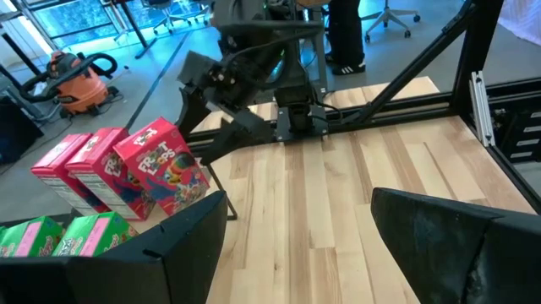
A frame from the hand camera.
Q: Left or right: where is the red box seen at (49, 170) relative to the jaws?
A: Left.
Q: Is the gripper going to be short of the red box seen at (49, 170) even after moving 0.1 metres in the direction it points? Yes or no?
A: Yes.
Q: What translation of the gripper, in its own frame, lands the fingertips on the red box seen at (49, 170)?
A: 0.284 metres to the left / 0.075 metres down / 0.206 metres forward.
